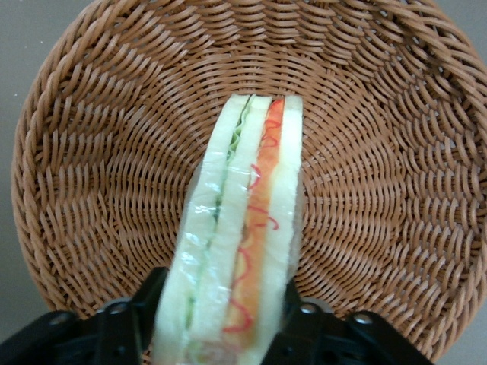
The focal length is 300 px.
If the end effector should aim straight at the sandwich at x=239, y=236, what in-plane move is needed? right by 0.9 centimeters, then up by 3.4 centimeters
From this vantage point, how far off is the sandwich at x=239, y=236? 13.6 centimeters
